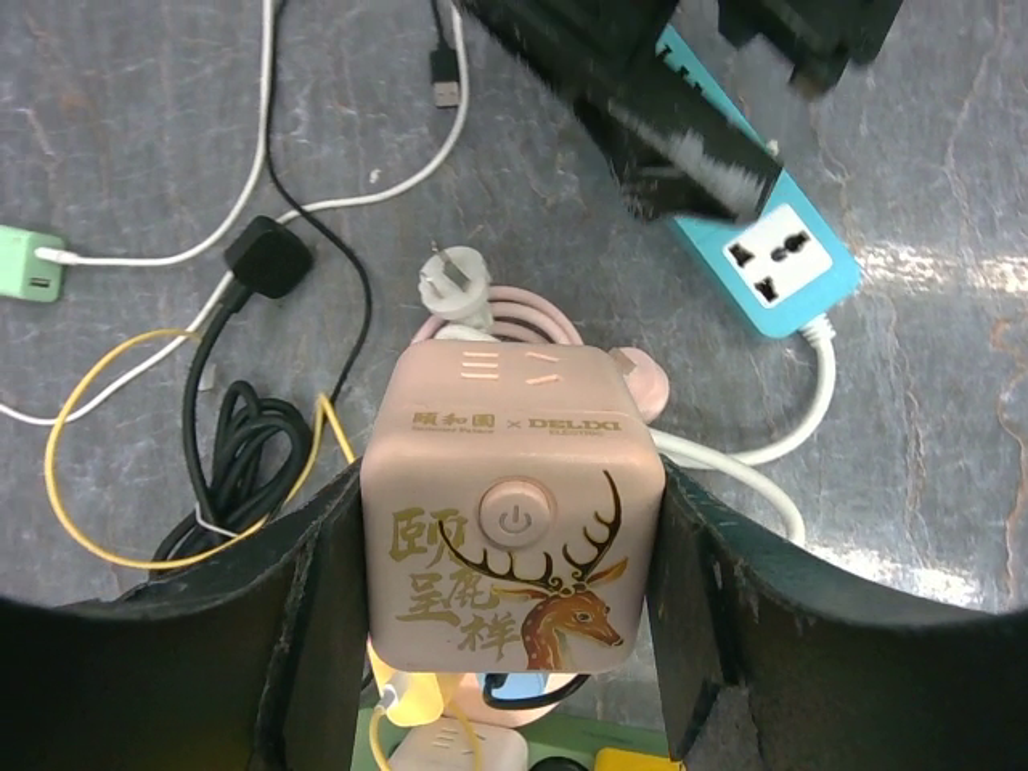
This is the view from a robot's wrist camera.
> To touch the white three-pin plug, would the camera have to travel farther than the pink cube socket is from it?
yes
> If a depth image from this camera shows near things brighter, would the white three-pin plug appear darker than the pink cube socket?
yes
